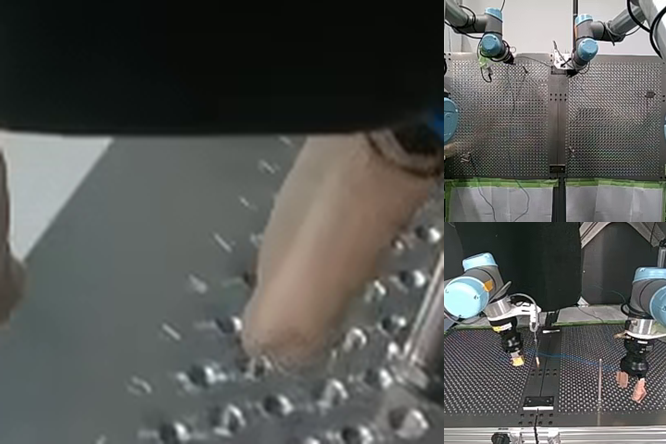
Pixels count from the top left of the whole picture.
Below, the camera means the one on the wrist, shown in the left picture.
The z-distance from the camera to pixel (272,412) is 10.0 inches.
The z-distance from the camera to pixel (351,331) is 10.9 inches.
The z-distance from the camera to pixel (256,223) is 11.9 inches.
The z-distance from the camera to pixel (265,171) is 12.7 inches.
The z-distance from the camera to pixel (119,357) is 10.2 inches.
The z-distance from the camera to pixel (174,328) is 10.6 inches.
